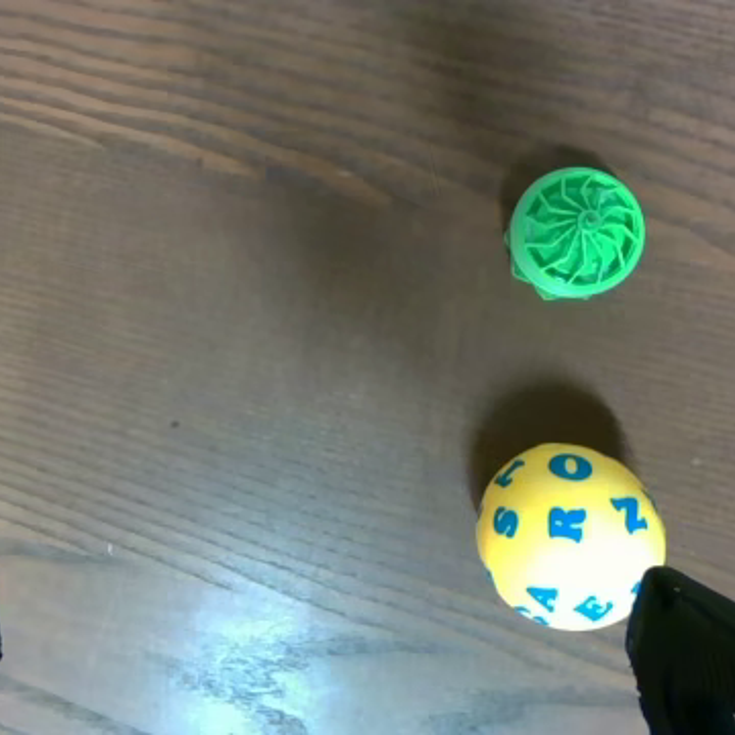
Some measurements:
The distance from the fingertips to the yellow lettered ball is 153 millimetres.
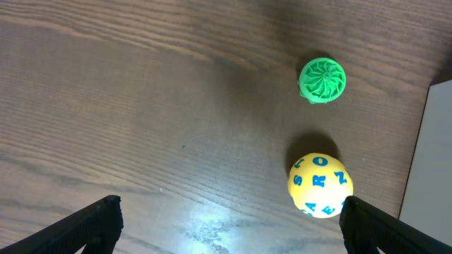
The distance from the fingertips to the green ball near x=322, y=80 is 212 millimetres.
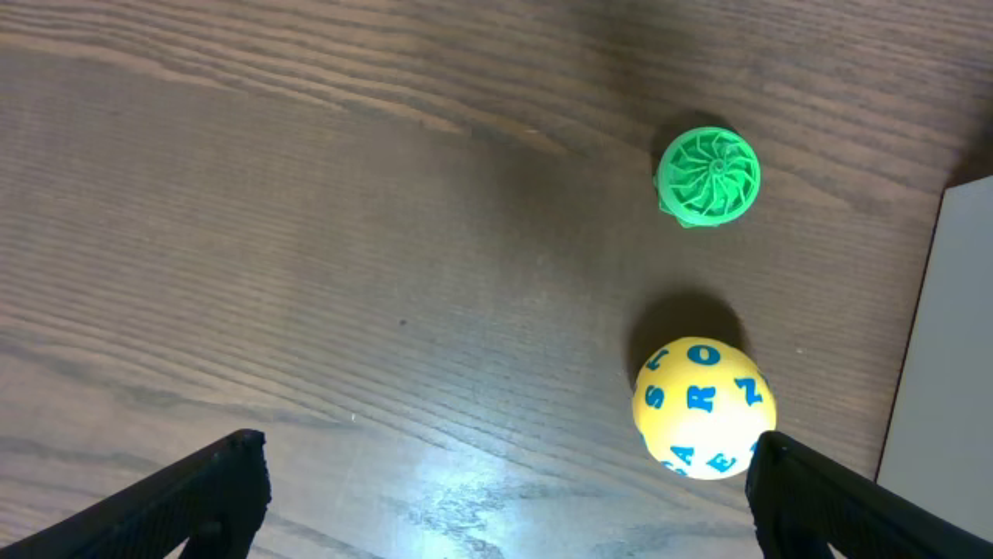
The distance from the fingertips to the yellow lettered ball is 153 millimetres.
